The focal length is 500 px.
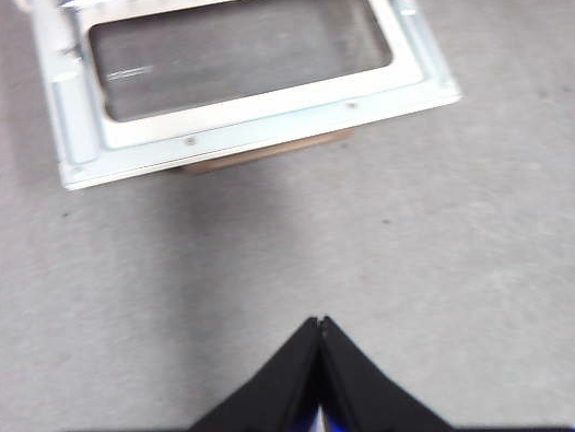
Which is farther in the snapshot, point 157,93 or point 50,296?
point 157,93

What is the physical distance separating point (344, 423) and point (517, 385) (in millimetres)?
316

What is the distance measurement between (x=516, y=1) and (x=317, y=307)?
0.35 metres

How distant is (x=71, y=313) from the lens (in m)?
0.35

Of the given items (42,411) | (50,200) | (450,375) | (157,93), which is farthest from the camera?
(157,93)

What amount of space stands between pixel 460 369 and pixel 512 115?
8.77 inches

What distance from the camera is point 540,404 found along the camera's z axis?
342 mm

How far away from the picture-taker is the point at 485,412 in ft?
1.11

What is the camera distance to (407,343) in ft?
1.15

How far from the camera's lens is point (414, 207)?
1.276 feet

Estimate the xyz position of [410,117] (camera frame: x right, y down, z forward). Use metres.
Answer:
(0.104, -0.083, 0.417)

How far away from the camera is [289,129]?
357mm

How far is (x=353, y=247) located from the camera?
375 millimetres

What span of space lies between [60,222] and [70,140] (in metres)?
0.06

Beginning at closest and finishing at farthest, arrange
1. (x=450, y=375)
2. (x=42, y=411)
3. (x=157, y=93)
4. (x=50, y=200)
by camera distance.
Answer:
(x=42, y=411) < (x=450, y=375) < (x=50, y=200) < (x=157, y=93)

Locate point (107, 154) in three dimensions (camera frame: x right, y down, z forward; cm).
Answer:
(-11.9, -4.0, 34.1)

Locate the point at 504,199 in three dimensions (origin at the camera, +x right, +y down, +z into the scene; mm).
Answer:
(177, -13, 396)

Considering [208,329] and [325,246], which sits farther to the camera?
[325,246]

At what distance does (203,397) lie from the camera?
1.090ft

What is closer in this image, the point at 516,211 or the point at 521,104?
the point at 516,211

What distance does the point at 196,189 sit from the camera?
383mm

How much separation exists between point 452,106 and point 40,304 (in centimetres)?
35.3

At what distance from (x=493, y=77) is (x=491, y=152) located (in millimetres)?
76
